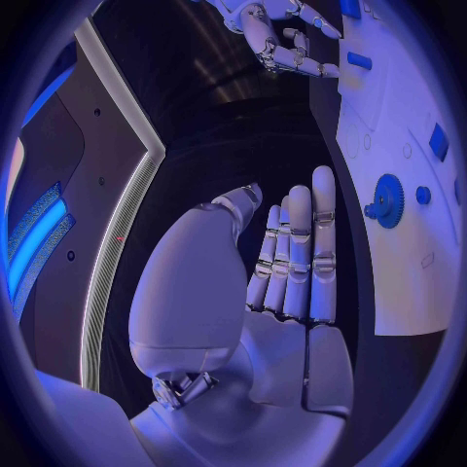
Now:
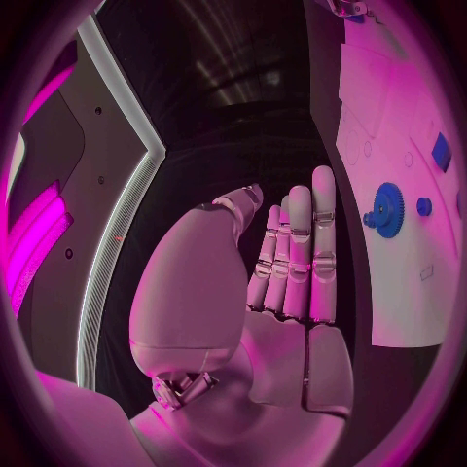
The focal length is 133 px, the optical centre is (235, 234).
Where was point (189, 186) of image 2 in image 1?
[189, 184]
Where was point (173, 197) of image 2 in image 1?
[174, 195]
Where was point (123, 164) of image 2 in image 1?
[123, 165]
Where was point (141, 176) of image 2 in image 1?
[141, 176]
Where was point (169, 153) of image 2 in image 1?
[169, 152]
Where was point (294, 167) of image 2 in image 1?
[294, 163]
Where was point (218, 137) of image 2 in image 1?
[218, 135]
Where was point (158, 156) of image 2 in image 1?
[157, 155]
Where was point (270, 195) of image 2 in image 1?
[271, 190]
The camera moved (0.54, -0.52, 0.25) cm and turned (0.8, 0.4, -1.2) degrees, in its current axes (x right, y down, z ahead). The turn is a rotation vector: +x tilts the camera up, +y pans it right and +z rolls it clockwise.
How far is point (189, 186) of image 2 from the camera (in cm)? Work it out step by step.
Same point in image 1: (189, 184)
Lens distortion: too large to triangulate
Estimated depth ≈ 106.5 cm
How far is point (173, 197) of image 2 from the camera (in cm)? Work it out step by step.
Same point in image 1: (174, 195)
Lens distortion: too large to triangulate
Estimated depth ≈ 108.1 cm
